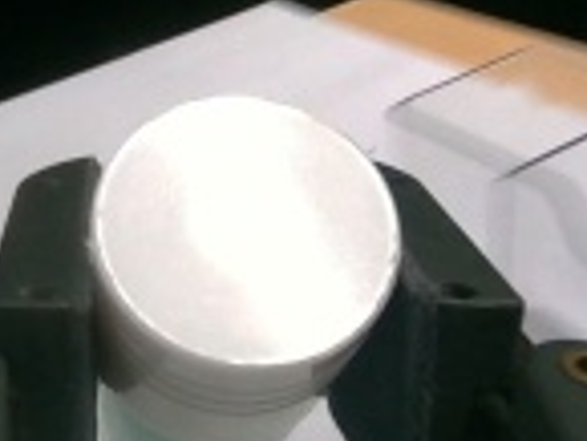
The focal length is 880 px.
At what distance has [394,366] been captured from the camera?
85mm

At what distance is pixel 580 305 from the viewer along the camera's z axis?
9.21 inches

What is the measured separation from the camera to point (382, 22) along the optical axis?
0.626m

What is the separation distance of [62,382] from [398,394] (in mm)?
31

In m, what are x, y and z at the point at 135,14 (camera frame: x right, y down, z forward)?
(-0.194, -0.254, 1.058)

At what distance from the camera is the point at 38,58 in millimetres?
982

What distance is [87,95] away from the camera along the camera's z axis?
0.533 meters

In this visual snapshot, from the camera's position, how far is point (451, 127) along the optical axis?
257mm

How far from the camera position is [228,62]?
1.822ft

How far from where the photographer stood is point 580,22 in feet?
4.658

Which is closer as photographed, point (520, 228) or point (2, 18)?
point (520, 228)

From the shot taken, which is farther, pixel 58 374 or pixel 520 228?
pixel 520 228

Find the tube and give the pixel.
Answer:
(228,285)

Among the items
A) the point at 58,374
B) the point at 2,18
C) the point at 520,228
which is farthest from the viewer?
the point at 2,18

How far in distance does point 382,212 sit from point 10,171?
409mm

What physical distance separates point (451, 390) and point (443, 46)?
52.5 cm

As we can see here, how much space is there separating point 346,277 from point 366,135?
15.24 inches

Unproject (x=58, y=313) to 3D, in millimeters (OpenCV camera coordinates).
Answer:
(-20, 8, 72)
